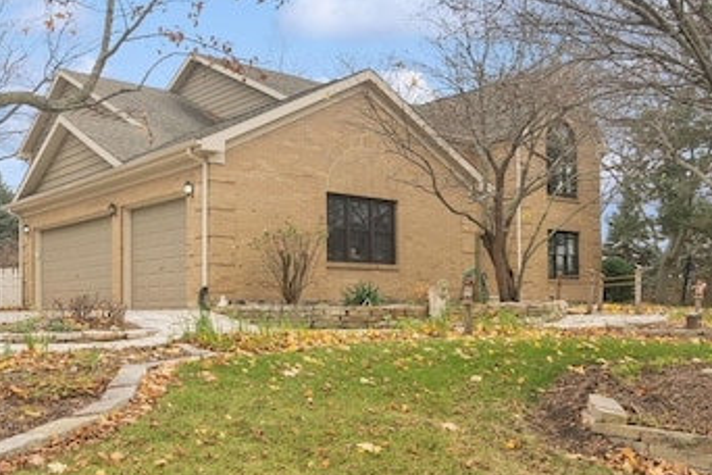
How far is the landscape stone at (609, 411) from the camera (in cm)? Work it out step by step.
Endpoints: (585, 409), (629, 416)
Actual span ~ 29.0 cm
Span in pixels = sqrt((629 - 585)**2 + (416 - 409)**2) = 45 px
Focal length ~ 770 px
Depth = focal length * actual span / span in pixels = 770 * 29.0 / 45 = 496.2 cm
